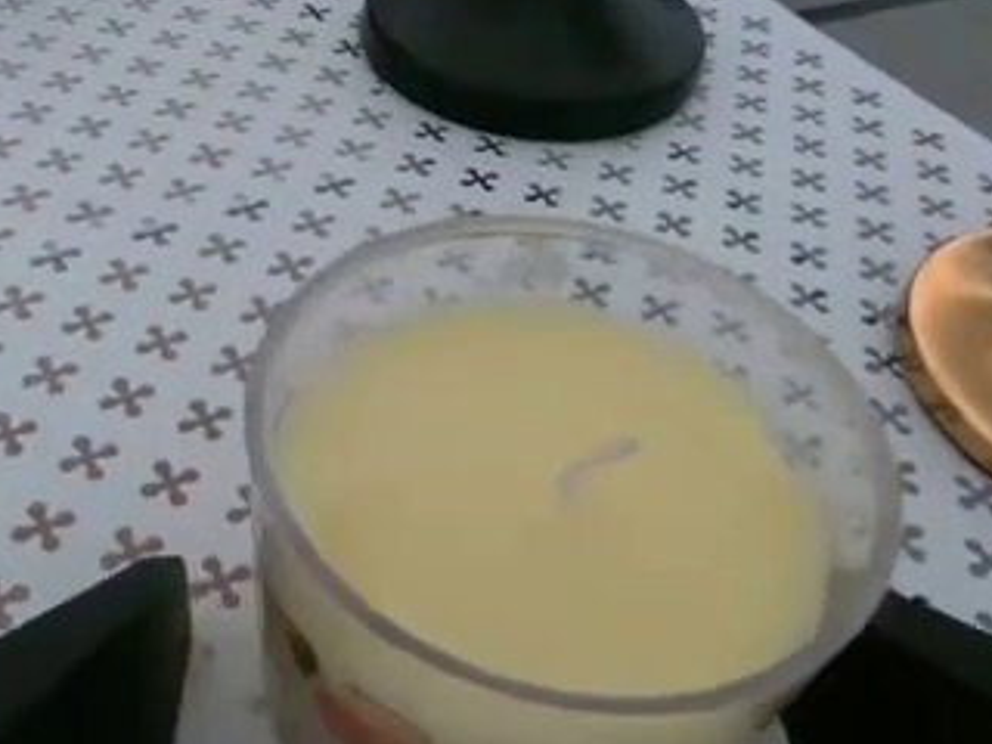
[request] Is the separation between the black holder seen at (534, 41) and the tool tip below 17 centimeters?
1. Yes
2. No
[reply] 1
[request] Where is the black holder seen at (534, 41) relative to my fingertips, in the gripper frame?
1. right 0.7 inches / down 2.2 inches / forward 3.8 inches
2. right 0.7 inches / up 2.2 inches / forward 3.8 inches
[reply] 2
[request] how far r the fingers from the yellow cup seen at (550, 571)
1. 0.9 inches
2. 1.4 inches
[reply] 2
